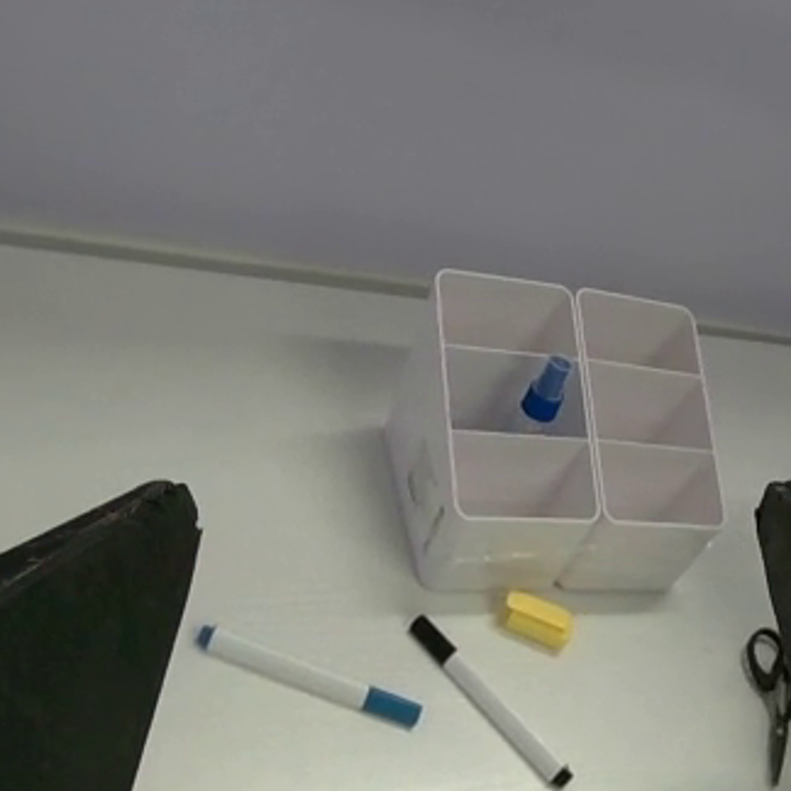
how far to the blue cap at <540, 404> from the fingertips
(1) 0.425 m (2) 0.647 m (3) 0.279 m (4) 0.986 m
1

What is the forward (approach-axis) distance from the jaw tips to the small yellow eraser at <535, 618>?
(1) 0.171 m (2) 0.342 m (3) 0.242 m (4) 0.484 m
1

